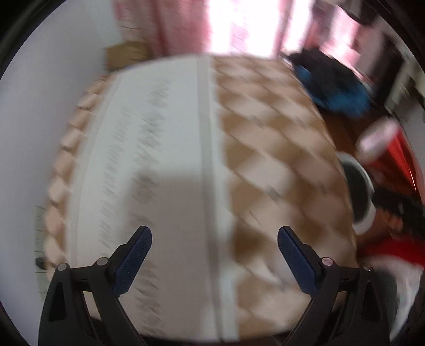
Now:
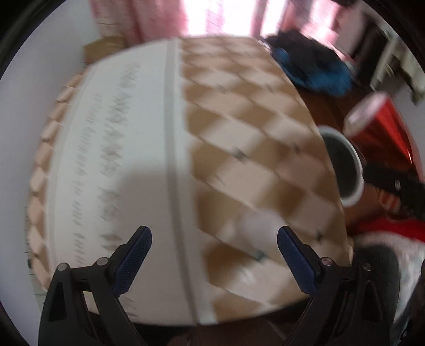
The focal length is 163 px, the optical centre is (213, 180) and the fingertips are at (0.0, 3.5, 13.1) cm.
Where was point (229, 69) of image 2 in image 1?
[262, 97]
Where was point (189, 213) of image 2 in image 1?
[224, 245]
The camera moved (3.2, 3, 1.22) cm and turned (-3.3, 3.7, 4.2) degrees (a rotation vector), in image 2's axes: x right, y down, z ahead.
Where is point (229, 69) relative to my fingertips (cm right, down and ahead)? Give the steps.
Same point in image 1: (262, 97)
Lens distortion: too large to triangulate
Depth by eye ≈ 24.0 cm
Right of the camera ≈ 2.8 cm
Down from the camera ≈ -19.7 cm
Offset = (right, down, depth) - fingertips = (2.8, -19.7, 24.0) - (0.0, 3.5, 13.1) = (2.8, -23.2, 10.9) cm
If I closed now, would that point be between the fingertips? no
